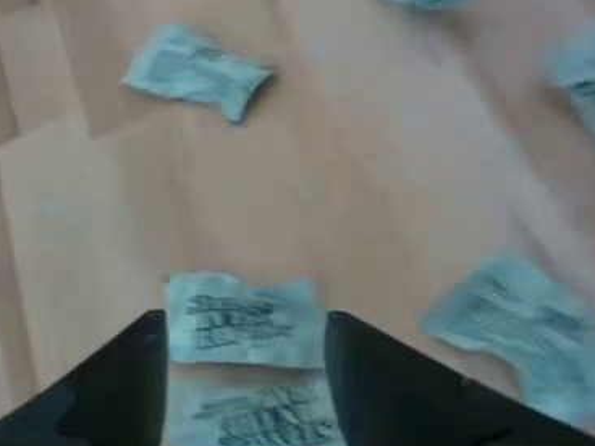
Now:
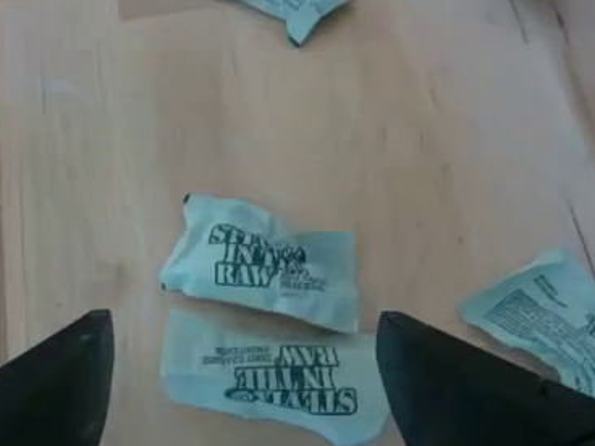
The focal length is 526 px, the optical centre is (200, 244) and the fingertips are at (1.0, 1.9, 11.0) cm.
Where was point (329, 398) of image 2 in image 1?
[308, 431]
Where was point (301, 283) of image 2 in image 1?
[268, 333]
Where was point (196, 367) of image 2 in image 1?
[188, 425]
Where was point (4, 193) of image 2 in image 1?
[25, 304]
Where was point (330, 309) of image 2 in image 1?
[298, 351]
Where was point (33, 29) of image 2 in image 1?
[27, 166]
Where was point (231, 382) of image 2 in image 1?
[219, 432]
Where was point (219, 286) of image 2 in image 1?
[200, 350]
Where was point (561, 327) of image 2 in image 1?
[514, 323]
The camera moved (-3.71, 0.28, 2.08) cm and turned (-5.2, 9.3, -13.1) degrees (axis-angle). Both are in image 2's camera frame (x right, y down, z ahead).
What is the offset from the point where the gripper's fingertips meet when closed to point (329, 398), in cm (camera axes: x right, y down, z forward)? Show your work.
Match in image 1: (308, 431)
Lens distortion: small
Without the rotation = (308, 431) rotated by (5.2, -9.3, 13.1) degrees = (182, 386)
Shift in x = 182 - 329 = -147 px
Pixels from centre = 182 - 200 = -18 px
Depth = (focal length × move right - pixels from centre × move ahead) / shift = (526 × (-3.71) - (-18) × 2.08) / (-147) = (-1951.46 - (-37.44)) / (-147) = -1914.02 / (-147) = 13.0 cm
Right of the camera = (x - centre x) × depth / focal length = (329 - 200) × 13.0 / 526 = 3.2 cm
Down from the camera = (y - centre y) × depth / focal length = (398 - 244) × 13.0 / 526 = 3.8 cm
From the fingertips = (right, down, depth) - fingertips = (3.2, 3.8, 13.0) - (1.0, 1.9, 11.0) = (2.2, 1.9, 2.0) cm
Would closing now pinch that exact spot? no
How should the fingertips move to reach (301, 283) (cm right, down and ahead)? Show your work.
Match in image 1: (268, 333)
Lens distortion: small
Without the rotation = (268, 333) rotated by (5.2, -9.3, 13.1) degrees = (166, 288)
Shift in x = 166 - 301 = -135 px
Pixels from centre = 166 - 200 = -34 px
Depth = (focal length × move right - pixels from centre × move ahead) / shift = (526 × (-3.71) - (-34) × 2.08) / (-135) = (-1951.46 - (-70.72)) / (-135) = -1880.74 / (-135) = 13.9 cm
Right of the camera = (x - centre x) × depth / focal length = (301 - 200) × 13.9 / 526 = 2.7 cm
Down from the camera = (y - centre y) × depth / focal length = (283 - 244) × 13.9 / 526 = 1.0 cm
From the fingertips = (right, down, depth) - fingertips = (2.7, 1.0, 13.9) - (1.0, 1.9, 11.0) = (1.7, -0.9, 2.9) cm
Would closing now pinch that exact spot? no
